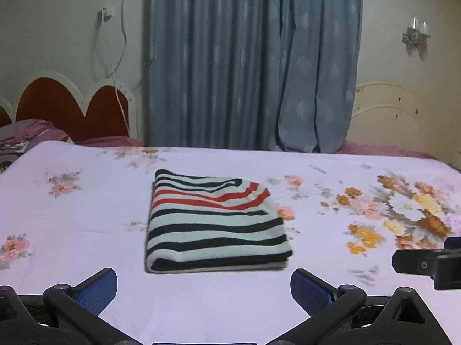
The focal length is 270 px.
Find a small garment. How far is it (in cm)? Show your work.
Location: (205, 223)
Opposite edges: (149, 220), (284, 228)
Size in the image = √((284 - 149)² + (228 - 220)²) = 135 px
Actual size ≈ 24.3 cm
Depth = focal length × actual size / size in the image = 270 × 24.3 / 135 = 48.6 cm
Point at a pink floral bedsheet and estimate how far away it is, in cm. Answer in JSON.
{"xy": [65, 213], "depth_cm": 48.2}
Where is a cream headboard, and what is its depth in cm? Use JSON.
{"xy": [389, 116], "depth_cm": 182.1}
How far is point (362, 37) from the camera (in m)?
1.496
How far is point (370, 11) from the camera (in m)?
1.374
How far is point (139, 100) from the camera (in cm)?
165.3
